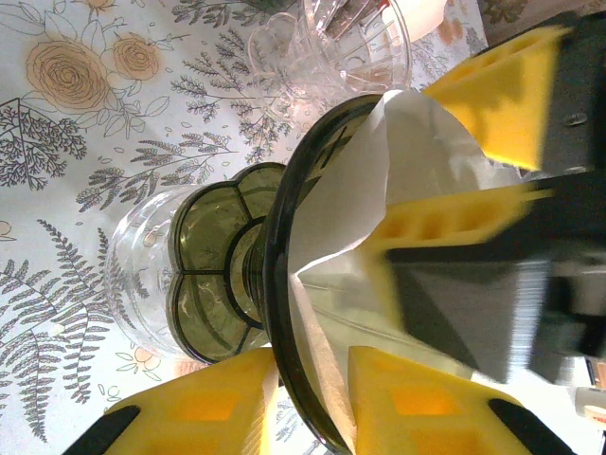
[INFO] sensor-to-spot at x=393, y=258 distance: 9.9 cm
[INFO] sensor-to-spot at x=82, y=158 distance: 20.7 cm
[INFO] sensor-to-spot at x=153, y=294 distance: 22.6 cm
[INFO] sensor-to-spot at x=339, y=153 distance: 10.5 cm
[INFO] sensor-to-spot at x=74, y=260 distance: 20.0 cm
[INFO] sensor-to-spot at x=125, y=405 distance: 6.5 cm
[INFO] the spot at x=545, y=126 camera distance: 14.5 cm
